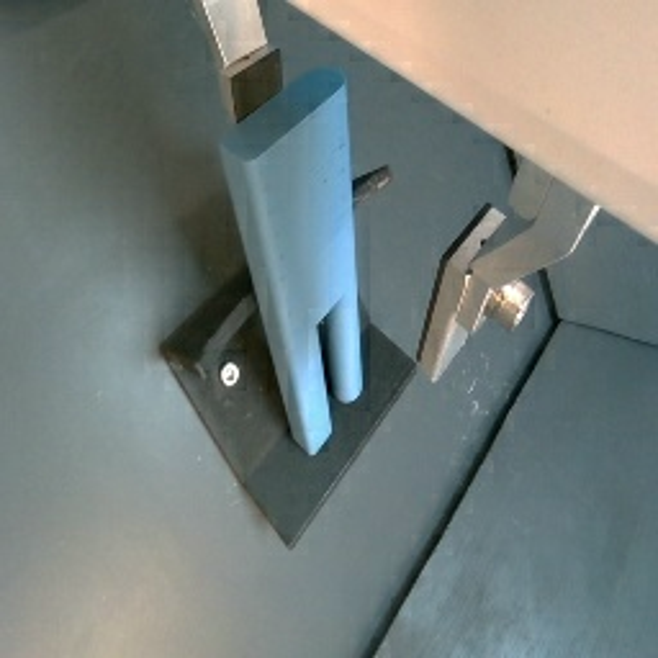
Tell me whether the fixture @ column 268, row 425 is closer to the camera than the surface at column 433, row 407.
Yes.
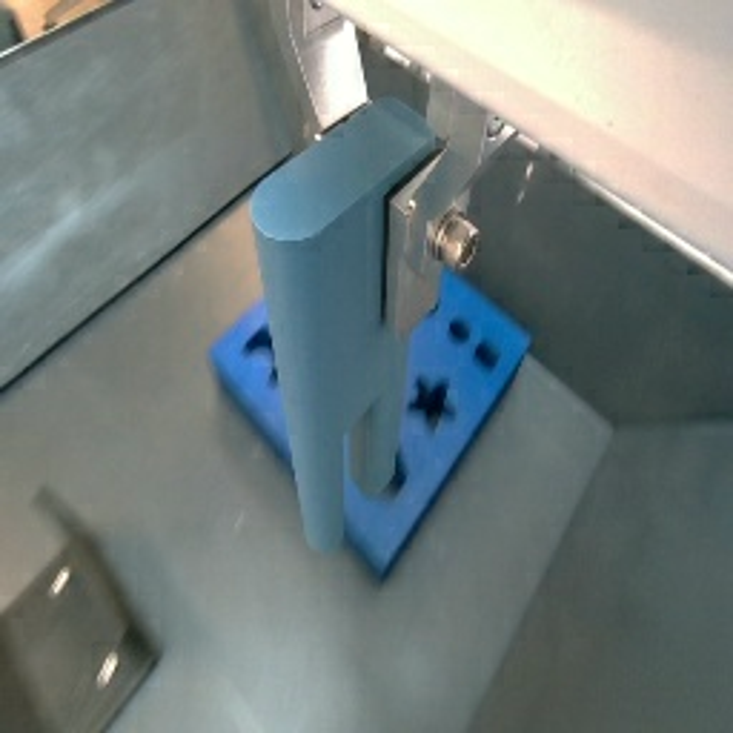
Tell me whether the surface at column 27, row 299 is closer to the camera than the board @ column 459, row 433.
No.
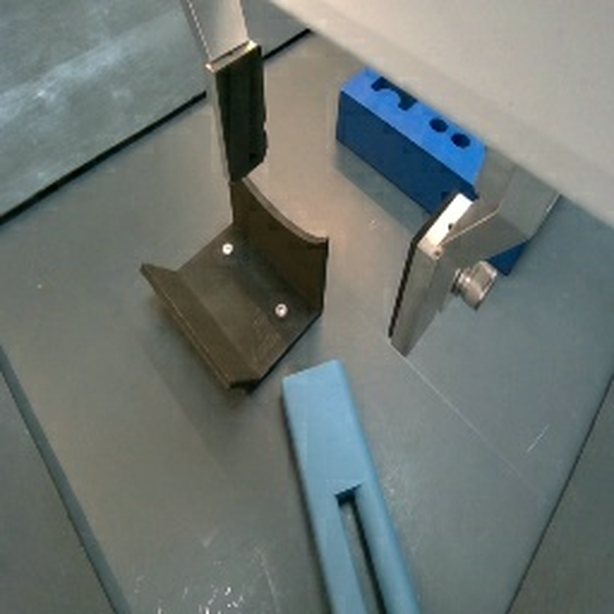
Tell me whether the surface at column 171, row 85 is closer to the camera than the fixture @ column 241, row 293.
No.
